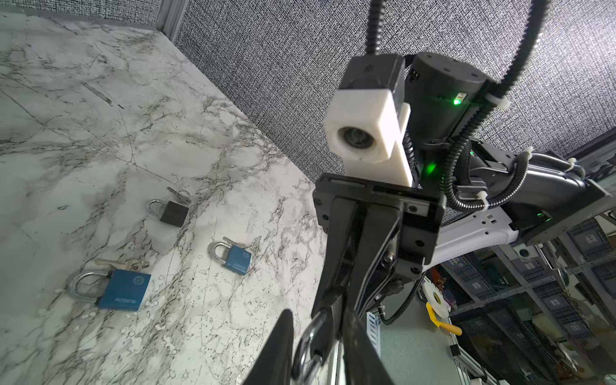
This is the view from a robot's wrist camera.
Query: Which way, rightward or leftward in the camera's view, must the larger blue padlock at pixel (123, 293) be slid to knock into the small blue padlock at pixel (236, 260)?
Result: Rightward.
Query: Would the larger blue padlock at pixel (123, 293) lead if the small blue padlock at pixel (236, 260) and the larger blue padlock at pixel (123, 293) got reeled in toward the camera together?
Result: Yes.
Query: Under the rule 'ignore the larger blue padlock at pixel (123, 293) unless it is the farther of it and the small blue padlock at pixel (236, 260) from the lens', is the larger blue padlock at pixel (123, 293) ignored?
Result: Yes.
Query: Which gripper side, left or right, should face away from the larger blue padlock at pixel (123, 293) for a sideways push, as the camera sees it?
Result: Right.
